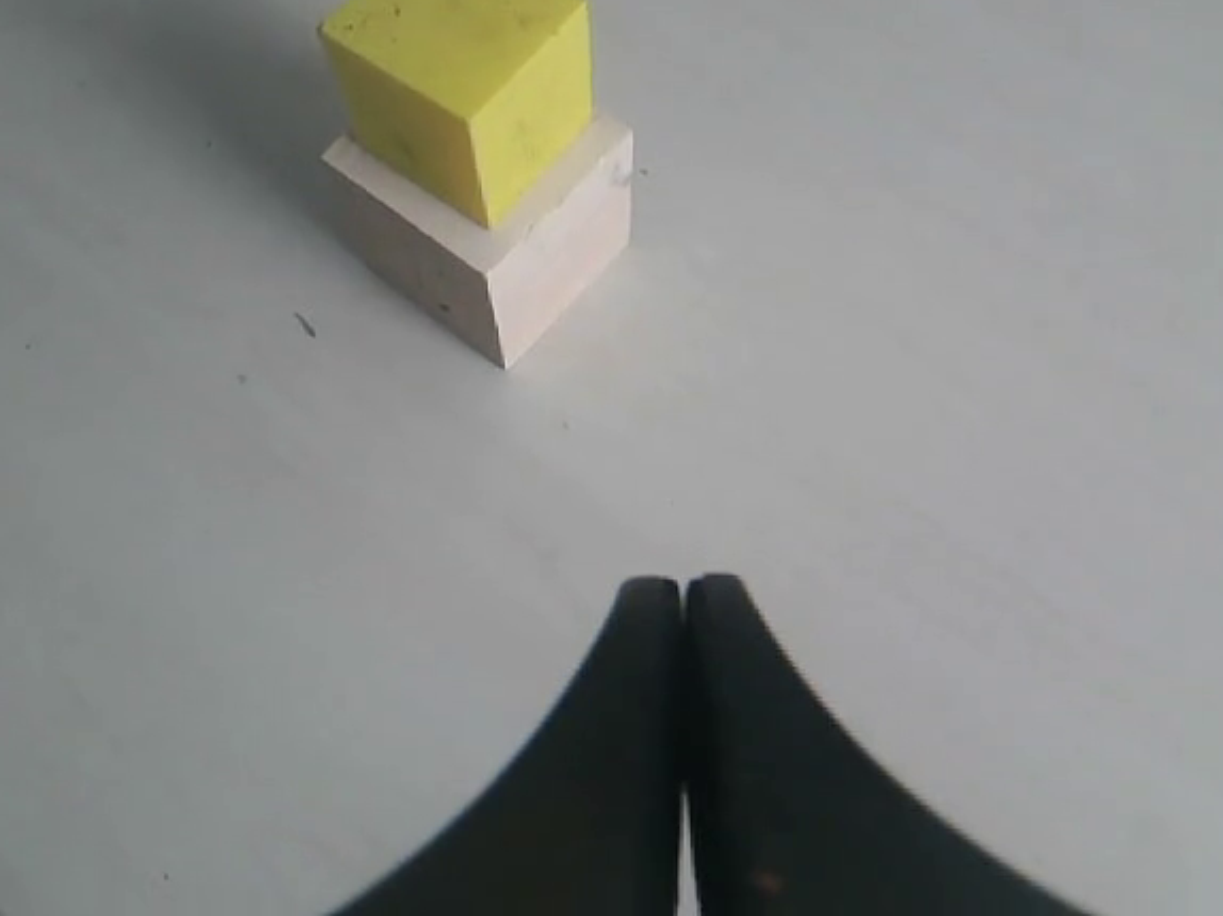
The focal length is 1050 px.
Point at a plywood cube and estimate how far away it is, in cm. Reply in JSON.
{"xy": [506, 282], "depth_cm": 37.3}
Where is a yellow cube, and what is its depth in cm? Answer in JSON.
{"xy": [463, 54], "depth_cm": 31.9}
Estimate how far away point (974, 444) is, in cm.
42.5
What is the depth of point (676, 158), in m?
0.478
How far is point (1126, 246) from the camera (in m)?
0.471
